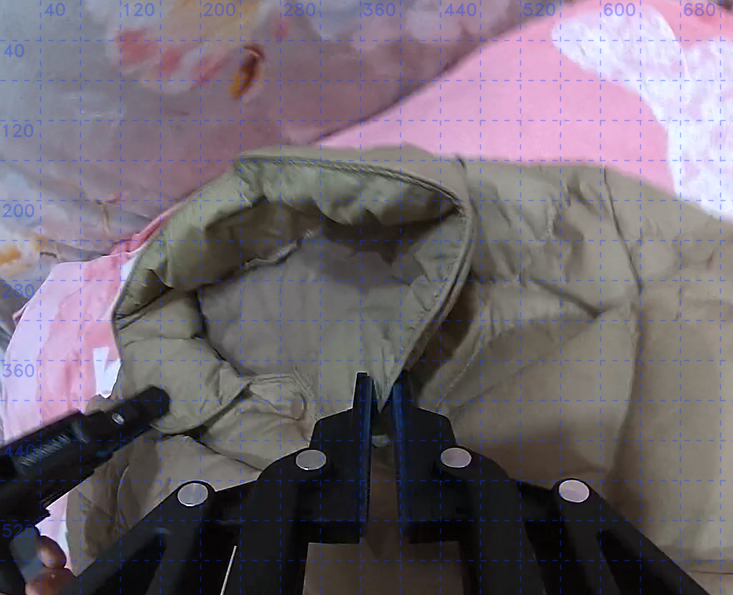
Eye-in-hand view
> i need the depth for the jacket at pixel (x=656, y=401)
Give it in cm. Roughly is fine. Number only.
8
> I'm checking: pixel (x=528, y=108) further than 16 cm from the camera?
Yes.
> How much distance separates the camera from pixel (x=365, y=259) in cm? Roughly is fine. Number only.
18
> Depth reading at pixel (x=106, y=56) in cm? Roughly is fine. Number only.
20
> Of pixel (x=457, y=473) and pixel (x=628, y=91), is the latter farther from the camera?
Yes.
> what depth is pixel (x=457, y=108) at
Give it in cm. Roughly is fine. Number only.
25
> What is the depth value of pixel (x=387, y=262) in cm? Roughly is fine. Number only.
17
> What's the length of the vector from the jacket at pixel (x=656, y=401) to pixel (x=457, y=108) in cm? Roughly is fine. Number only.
24
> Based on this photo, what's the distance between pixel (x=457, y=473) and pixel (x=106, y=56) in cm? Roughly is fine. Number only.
35
